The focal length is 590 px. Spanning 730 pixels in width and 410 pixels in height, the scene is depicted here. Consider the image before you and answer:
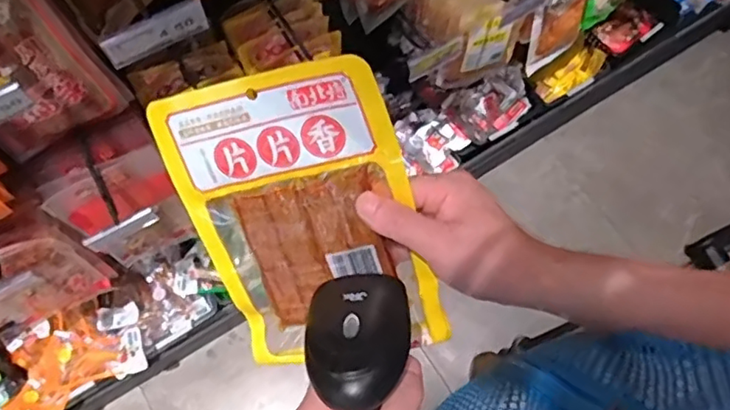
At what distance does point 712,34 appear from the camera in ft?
5.81

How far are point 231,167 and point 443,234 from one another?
0.497 ft

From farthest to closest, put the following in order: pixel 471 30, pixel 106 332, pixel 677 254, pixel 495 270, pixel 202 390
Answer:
pixel 677 254 > pixel 202 390 > pixel 106 332 > pixel 471 30 > pixel 495 270

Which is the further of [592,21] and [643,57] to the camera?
[643,57]

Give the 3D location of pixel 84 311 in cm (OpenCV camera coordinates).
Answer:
(-58.0, 22.0, 122.0)

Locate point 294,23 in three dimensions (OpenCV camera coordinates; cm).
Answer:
(-12.1, -31.2, 101.2)

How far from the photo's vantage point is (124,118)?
92.8cm

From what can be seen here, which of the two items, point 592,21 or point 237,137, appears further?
point 592,21

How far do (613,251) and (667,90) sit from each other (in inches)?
20.44

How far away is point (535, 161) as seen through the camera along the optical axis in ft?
5.24

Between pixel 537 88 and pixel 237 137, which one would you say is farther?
pixel 537 88

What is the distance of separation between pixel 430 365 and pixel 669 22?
42.70 inches

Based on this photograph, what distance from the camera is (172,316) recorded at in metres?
1.27

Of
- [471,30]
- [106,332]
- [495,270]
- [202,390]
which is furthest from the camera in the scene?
[202,390]

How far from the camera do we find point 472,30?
109.8 centimetres

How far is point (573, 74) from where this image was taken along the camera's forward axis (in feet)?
4.92

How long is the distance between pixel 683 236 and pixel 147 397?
4.648ft

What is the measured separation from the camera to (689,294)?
0.36 metres

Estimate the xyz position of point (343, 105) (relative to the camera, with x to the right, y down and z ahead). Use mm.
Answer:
(-13, -62, 368)

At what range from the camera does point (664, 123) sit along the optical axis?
1.68 meters

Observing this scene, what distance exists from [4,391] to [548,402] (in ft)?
4.10

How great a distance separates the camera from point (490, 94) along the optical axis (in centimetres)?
142.8

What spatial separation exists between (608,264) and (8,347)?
1.21 meters
